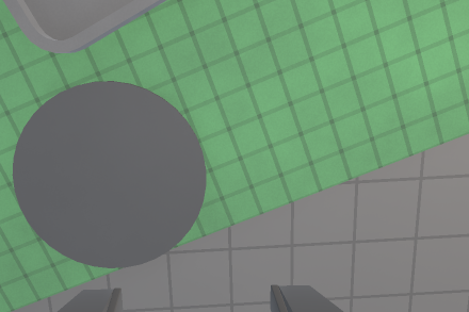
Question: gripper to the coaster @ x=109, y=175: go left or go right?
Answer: left

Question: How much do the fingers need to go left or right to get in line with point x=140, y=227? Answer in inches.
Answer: 1.0 in left

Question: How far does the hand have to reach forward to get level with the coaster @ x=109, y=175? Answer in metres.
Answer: 0.118 m

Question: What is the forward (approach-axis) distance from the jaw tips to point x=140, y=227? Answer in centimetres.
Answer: 11.8 cm

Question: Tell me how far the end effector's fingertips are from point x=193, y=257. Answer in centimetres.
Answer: 13.3 cm

